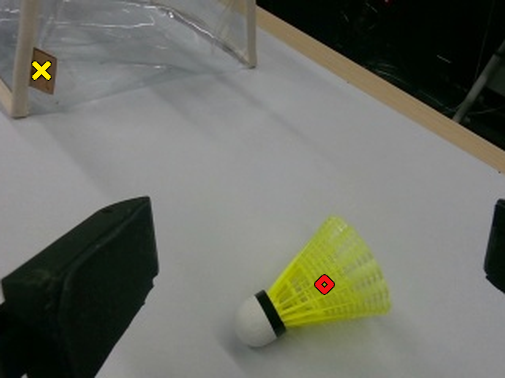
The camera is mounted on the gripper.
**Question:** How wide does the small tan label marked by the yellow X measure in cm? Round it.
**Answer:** 2 cm.

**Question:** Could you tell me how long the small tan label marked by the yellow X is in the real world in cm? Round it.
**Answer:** 3 cm.

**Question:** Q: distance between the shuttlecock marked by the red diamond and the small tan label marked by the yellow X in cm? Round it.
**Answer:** 27 cm.

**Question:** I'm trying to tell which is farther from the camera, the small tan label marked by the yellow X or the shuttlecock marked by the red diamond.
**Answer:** The small tan label.

